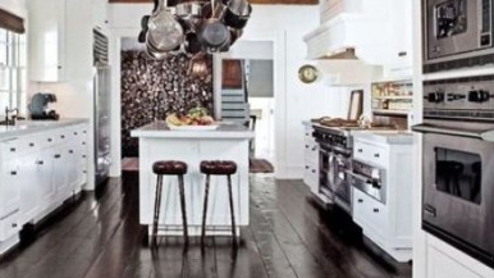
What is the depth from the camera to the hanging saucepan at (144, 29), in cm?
585.9
